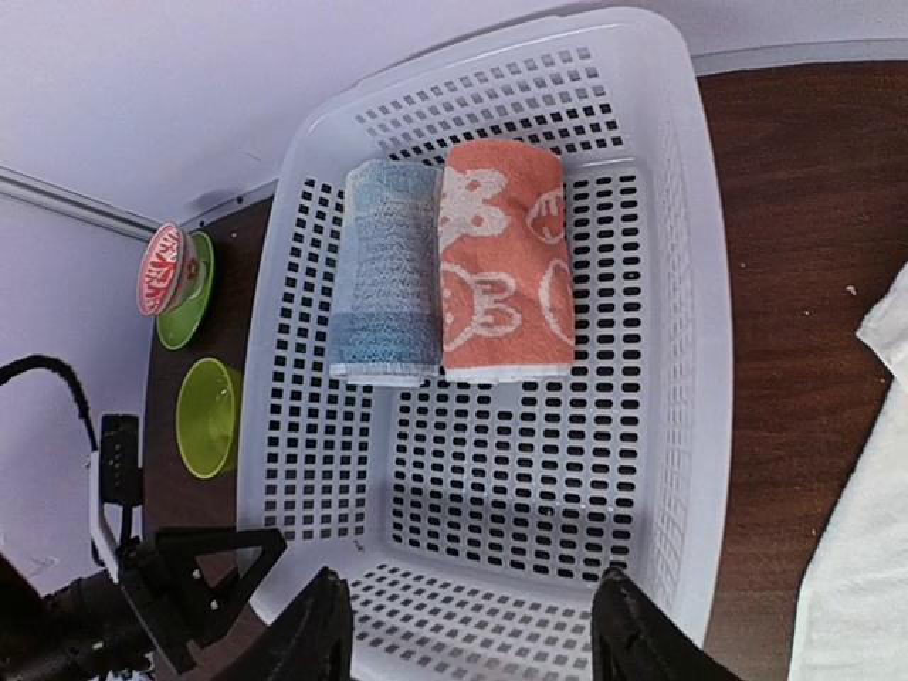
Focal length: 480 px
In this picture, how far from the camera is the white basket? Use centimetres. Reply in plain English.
I'd say 29.8 cm.
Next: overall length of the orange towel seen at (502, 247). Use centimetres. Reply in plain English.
I'd put the orange towel seen at (502, 247) at 13.2 cm.
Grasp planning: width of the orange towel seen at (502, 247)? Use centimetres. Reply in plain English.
That'd be about 7.2 cm.
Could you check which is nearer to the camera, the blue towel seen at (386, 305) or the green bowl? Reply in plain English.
The blue towel is in front.
